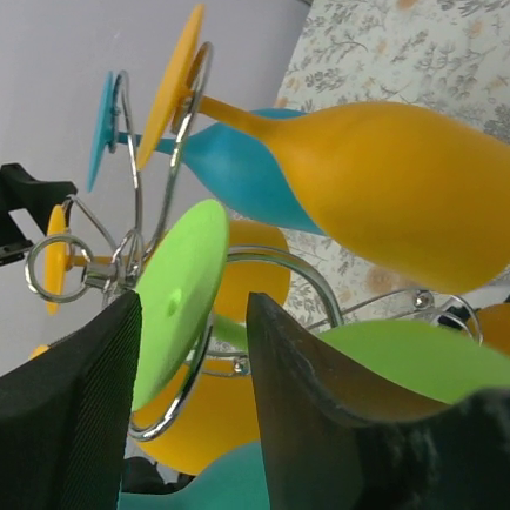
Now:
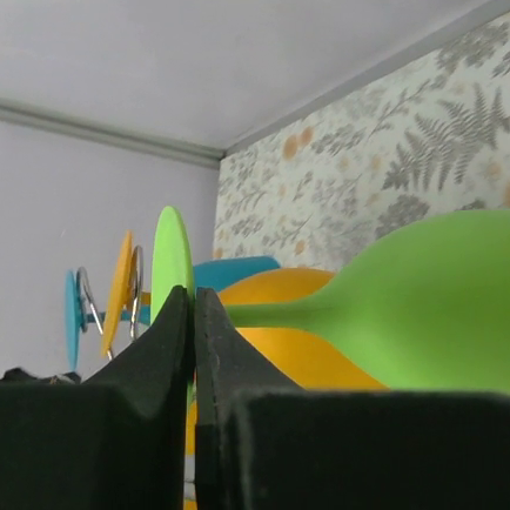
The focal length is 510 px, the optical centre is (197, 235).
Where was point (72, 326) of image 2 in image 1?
[97, 140]
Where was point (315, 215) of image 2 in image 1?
[413, 86]
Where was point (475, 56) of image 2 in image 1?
out of view
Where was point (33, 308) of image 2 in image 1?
[69, 112]
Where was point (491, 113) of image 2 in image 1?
out of view
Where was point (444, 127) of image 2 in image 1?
out of view
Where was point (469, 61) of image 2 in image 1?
out of view
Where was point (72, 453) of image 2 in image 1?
on the gripper
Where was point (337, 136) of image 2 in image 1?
out of view
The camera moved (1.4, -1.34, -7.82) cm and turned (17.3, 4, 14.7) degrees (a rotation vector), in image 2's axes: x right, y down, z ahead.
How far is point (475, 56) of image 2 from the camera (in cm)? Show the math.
In image 1: out of view, so can't triangulate
Depth by eye ~ 50.1 cm
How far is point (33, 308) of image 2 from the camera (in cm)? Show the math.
In image 1: (69, 112)
Lens distortion: small
Without the rotation = (69, 112) rotated by (-17.3, -4, -14.7) degrees = (25, 307)
Shift in x = 25 - 33 = -8 px, too small to triangulate
Depth by eye ~ 86.8 cm
